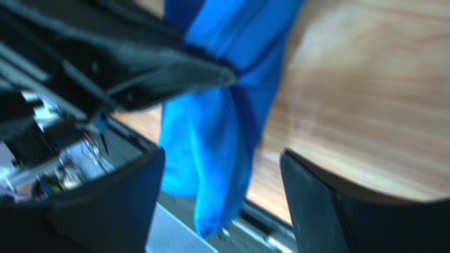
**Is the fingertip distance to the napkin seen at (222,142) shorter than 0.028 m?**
yes

